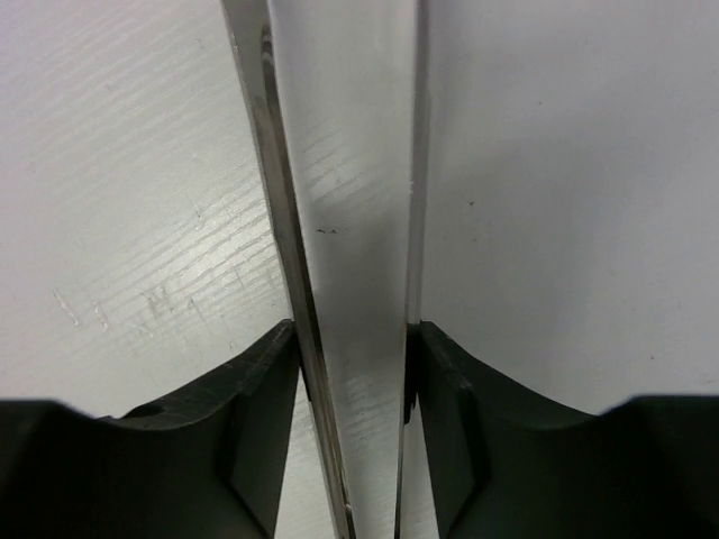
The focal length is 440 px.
Estimate the camera's range to the surface at (216, 389). Answer in meters.
Answer: 0.088m.
Q: distance between the surface at (64, 170) and the surface at (445, 200)? Answer in meters.
Answer: 0.127m.
Out of the surface at (242, 357) and the surface at (64, 170), which one is the farther away?
Answer: The surface at (64, 170).
Could you estimate how far the surface at (48, 111) is from the camera? Answer in meters.
Answer: 0.144m.
Say which is nearer to the lens: the surface at (470, 401) or the surface at (37, 74).
Answer: The surface at (470, 401).
At what distance from the camera does the surface at (445, 200) appear? Answer in meters.
Answer: 0.141m.
What distance is there between the surface at (470, 401) and the surface at (48, 111)? Answer in meters.
Answer: 0.157m.
